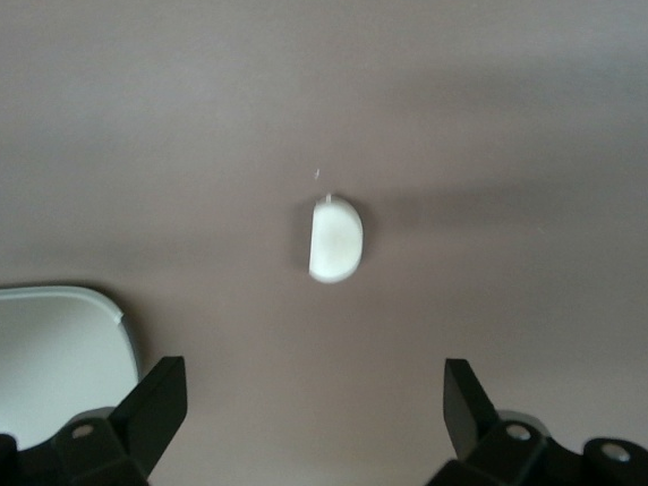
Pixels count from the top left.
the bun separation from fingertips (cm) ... 19.0
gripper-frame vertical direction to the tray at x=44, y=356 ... down
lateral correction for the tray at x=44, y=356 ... left
